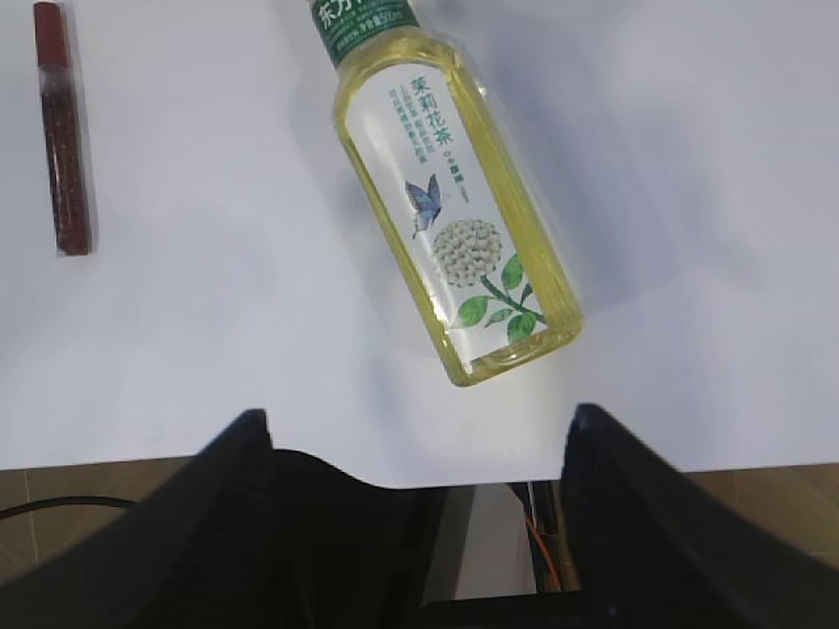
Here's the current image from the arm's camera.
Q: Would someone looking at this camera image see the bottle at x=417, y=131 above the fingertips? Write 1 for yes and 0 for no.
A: 1
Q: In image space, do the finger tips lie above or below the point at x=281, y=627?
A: above
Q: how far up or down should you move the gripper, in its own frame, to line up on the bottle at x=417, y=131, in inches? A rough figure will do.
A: up 1 in
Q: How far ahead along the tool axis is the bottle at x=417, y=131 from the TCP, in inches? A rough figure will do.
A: 6 in
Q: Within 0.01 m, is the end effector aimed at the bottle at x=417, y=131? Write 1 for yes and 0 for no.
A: 0
